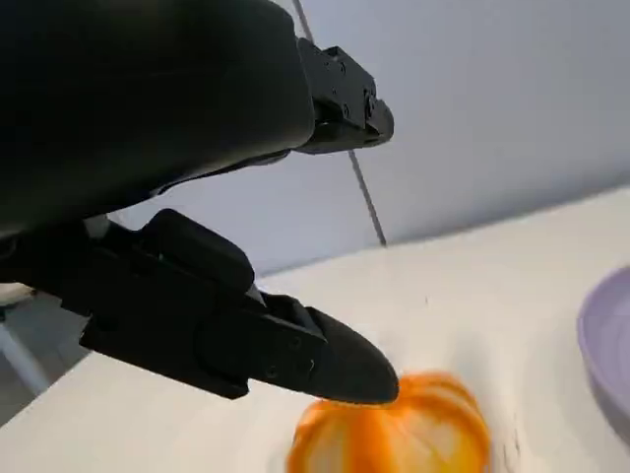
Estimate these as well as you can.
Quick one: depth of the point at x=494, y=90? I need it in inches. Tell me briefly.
Maybe 15.7 inches.
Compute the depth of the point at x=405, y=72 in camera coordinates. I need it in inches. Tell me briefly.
Estimated at 16.1 inches.
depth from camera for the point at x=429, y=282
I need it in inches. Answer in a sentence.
The depth is 15.4 inches.
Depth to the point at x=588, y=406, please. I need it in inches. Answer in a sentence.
Its depth is about 8.2 inches.
